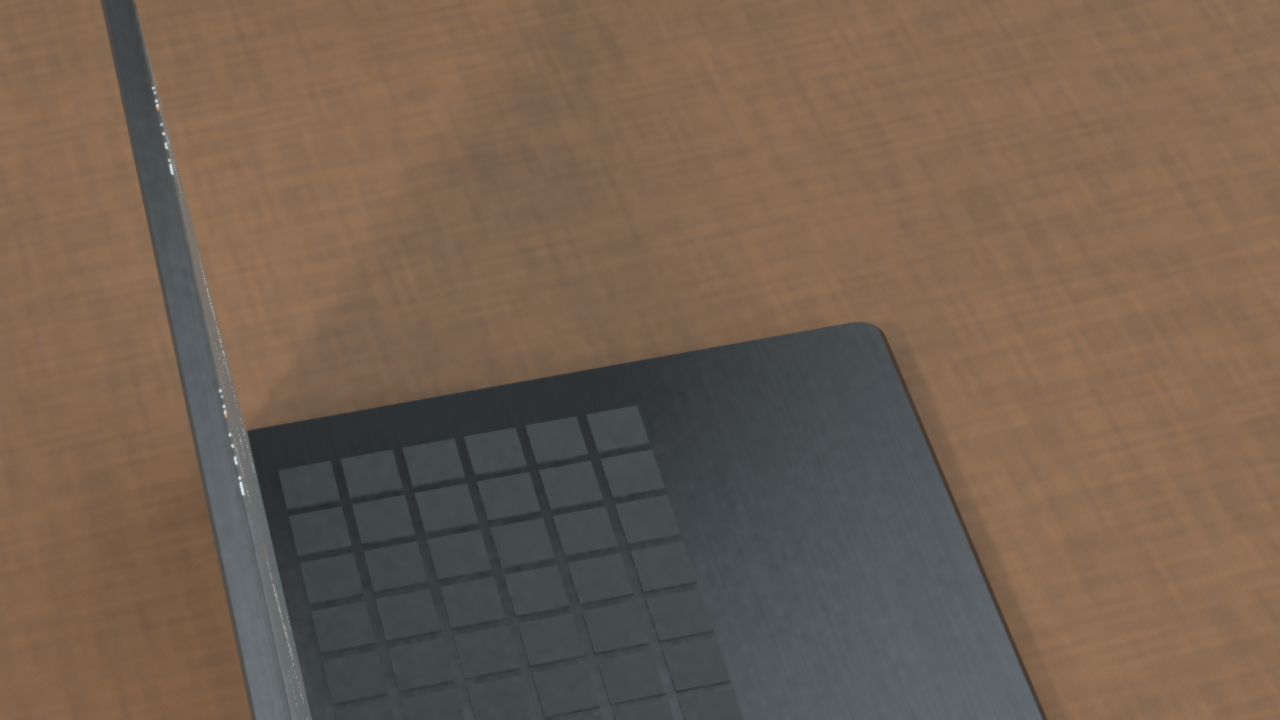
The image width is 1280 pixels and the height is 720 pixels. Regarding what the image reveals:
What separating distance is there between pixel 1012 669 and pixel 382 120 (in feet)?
1.037

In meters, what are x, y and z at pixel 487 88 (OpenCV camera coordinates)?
(-0.052, -0.093, 1.148)

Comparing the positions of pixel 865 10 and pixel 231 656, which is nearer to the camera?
pixel 231 656

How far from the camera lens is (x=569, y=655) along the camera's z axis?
956 millimetres

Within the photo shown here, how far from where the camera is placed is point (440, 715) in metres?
0.941

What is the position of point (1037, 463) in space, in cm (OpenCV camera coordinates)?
(12.2, 3.2, 102.5)

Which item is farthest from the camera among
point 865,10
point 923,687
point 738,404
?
point 865,10

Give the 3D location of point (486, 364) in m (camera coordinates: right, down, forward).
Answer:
(-0.048, 0.001, 1.055)

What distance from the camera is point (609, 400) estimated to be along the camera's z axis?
1028mm

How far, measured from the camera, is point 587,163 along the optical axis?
3.678 ft

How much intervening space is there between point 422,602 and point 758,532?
10.2cm

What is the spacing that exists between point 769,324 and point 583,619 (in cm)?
14.5

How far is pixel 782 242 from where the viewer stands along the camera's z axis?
43.07 inches

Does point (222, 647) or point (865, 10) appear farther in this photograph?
point (865, 10)

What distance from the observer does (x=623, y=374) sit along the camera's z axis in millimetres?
1035

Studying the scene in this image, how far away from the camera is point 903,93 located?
114.6 cm

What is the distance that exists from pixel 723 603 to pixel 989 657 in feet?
0.257

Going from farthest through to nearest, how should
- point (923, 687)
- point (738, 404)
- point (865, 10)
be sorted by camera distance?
point (865, 10)
point (738, 404)
point (923, 687)

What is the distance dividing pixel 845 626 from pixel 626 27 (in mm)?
290

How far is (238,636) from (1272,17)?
57.4 centimetres

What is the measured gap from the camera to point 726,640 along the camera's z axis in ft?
3.151

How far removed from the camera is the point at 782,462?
100.9cm
